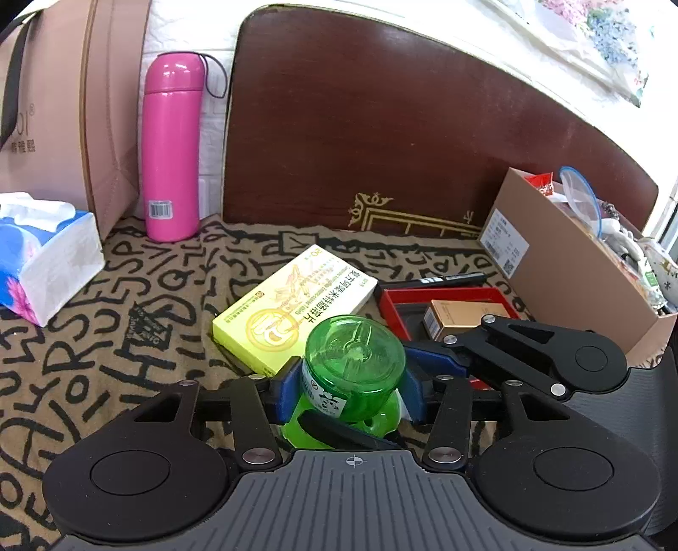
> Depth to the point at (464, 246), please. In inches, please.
16.1 in
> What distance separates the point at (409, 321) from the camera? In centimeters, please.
26.9 cm
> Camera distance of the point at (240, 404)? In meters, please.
0.082 m
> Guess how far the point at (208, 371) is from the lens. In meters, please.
0.185 m
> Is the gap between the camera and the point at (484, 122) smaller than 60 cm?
yes
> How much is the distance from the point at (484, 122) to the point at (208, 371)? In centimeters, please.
39.6 cm
